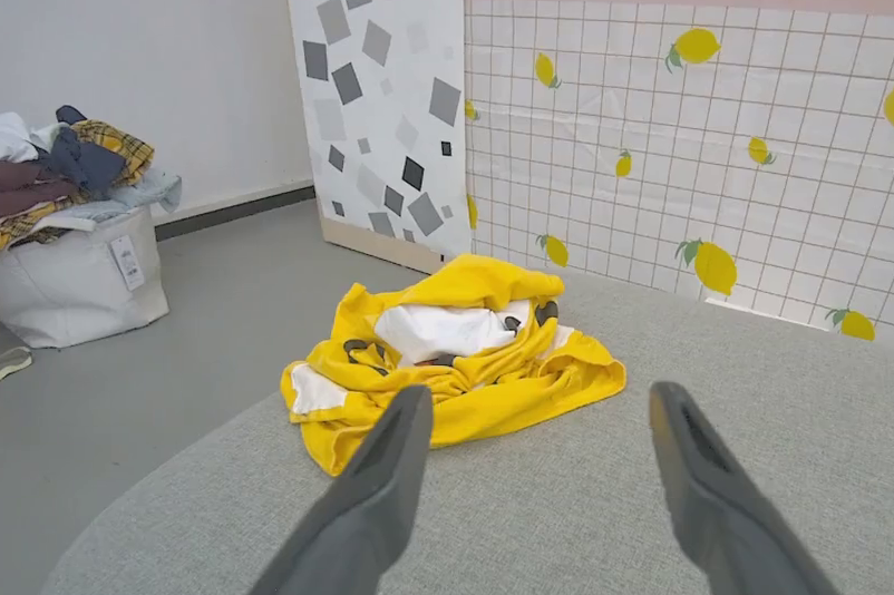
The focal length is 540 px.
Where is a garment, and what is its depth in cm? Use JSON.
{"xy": [537, 372], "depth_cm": 35.2}
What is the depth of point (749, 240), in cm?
92.8
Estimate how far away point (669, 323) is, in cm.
46.4
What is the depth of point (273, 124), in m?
1.659
